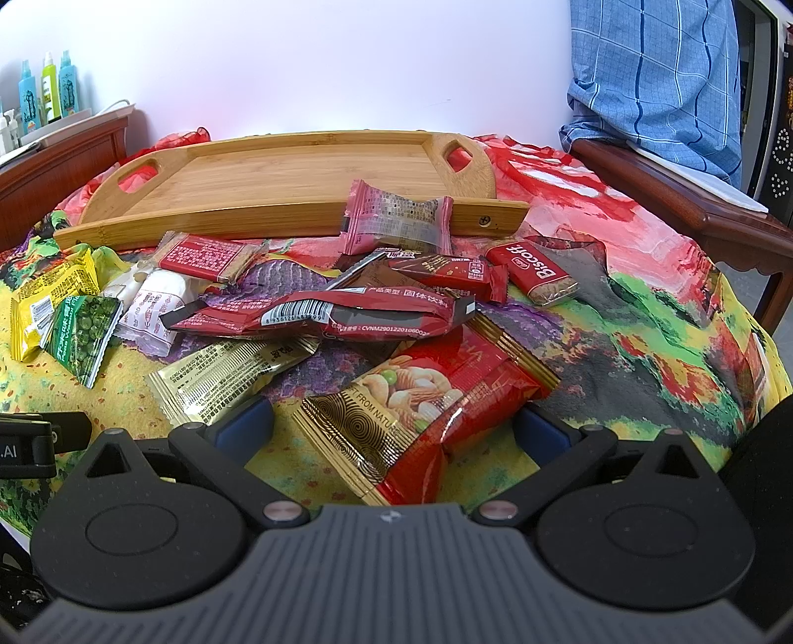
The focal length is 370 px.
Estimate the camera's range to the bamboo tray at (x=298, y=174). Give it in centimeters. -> 31.8 centimeters.
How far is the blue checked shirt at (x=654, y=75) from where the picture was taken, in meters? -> 0.486 meters.
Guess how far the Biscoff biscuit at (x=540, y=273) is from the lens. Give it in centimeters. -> 20.3 centimeters.
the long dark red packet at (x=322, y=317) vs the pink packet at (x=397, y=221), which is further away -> The pink packet.
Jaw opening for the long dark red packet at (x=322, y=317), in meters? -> 0.018 meters.
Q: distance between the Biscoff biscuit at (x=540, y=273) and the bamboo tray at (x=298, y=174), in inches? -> 9.2 inches.
